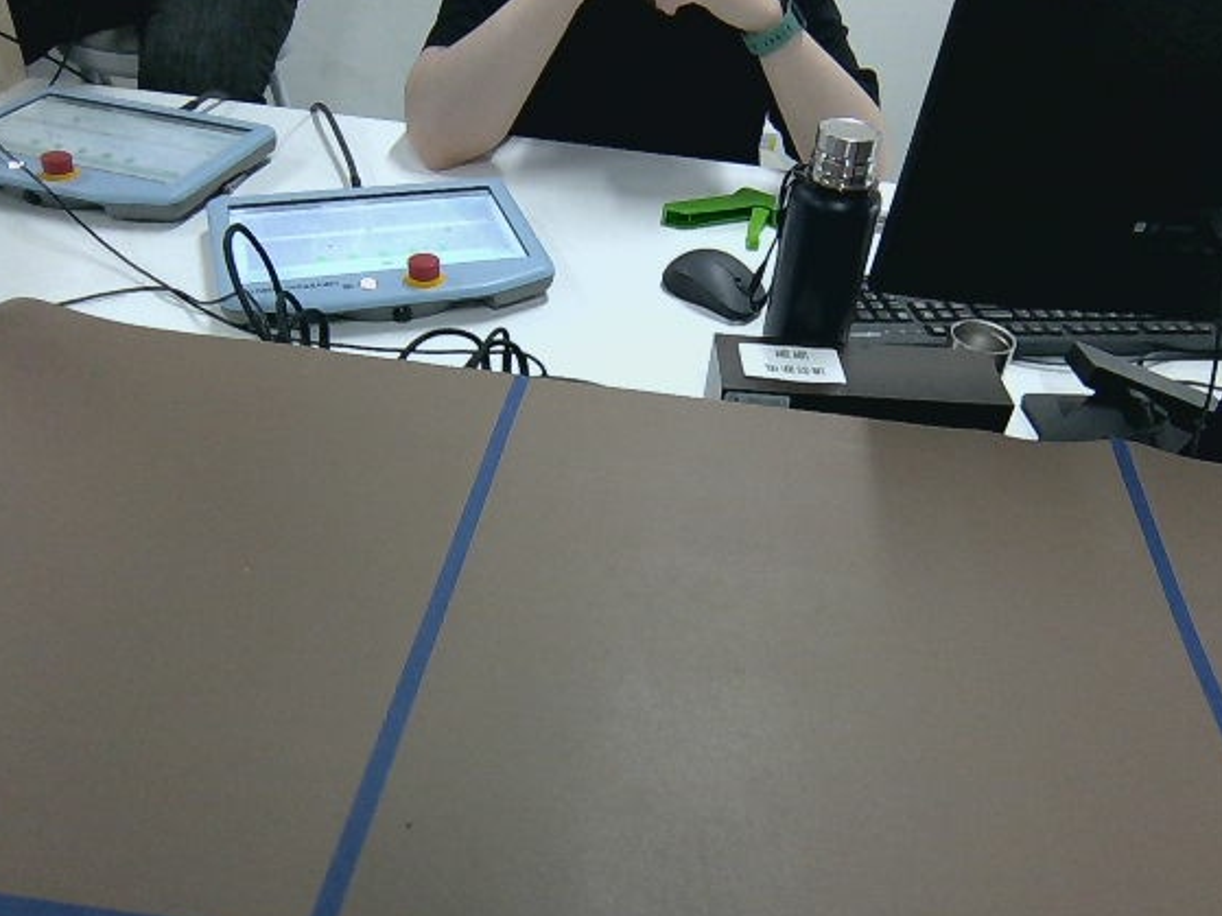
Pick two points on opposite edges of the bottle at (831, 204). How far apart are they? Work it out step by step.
Real size ≈ 17.1 cm
Edge pixels: (801, 341), (850, 119)
Apparent size = √((850 - 801)² + (341 - 119)²) = 227 px
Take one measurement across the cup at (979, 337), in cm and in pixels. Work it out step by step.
Real size ≈ 5.8 cm
Edge pixels: (956, 324), (1013, 356)
Apparent size = √((1013 - 956)² + (356 - 324)²) = 65 px
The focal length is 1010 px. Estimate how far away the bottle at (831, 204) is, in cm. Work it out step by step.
Depth = focal length · real size / apparent size = 1010 · 17.1 / 227 = 76.1 cm
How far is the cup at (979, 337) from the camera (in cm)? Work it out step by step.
Depth = focal length · real size / apparent size = 1010 · 5.8 / 65 = 90.1 cm
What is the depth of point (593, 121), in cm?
124.1
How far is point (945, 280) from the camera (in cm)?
73.6
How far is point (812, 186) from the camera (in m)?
0.76
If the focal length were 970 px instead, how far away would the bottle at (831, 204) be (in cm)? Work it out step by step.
Depth = focal length · real size / apparent size = 970 · 17.1 / 227 = 73.1 cm
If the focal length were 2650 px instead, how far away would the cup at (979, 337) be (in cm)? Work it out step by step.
Depth = focal length · real size / apparent size = 2650 · 5.8 / 65 = 236.5 cm
